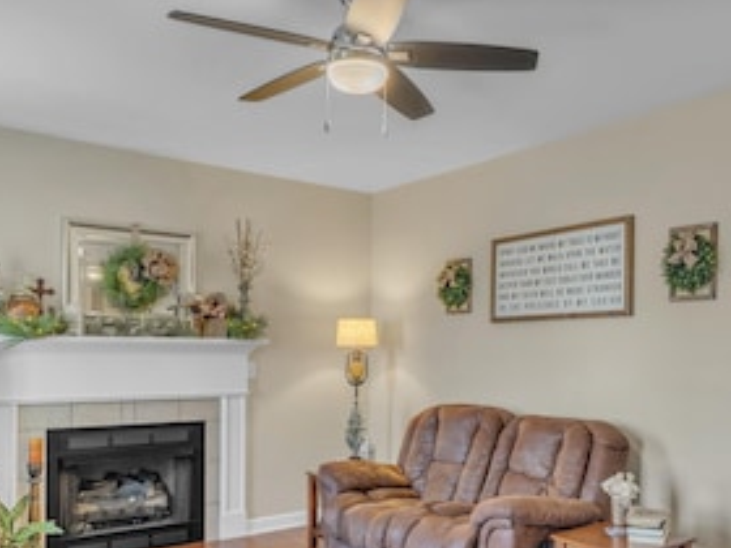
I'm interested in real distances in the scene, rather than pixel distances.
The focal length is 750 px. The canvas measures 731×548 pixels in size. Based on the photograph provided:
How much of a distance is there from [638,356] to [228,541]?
10.00 ft

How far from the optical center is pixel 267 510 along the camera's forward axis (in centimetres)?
548

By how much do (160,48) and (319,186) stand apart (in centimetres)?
255

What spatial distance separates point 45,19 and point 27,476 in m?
2.71

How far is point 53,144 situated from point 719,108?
12.5 ft

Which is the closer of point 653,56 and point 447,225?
point 653,56

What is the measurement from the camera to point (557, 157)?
4595 mm

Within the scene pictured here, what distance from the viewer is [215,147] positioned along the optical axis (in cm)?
500

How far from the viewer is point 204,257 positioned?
5384 mm

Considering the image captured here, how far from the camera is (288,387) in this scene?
18.6ft

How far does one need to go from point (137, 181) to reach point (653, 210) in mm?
3247

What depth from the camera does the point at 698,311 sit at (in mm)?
3684

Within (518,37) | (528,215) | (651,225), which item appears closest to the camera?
(518,37)

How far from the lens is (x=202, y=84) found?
388cm

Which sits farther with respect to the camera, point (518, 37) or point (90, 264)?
point (90, 264)

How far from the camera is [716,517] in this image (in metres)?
3.47

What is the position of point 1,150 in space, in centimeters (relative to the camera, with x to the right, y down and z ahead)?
(-208, -68, 473)

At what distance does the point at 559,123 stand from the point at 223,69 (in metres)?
1.84

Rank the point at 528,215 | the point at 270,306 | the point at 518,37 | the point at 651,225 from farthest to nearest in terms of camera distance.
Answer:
1. the point at 270,306
2. the point at 528,215
3. the point at 651,225
4. the point at 518,37

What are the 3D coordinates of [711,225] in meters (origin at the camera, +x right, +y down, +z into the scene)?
(1.74, -0.24, 3.66)

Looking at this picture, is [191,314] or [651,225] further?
[191,314]

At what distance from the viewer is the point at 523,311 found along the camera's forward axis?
469 cm

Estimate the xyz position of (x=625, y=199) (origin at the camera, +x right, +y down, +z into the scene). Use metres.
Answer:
(1.46, -0.40, 4.14)
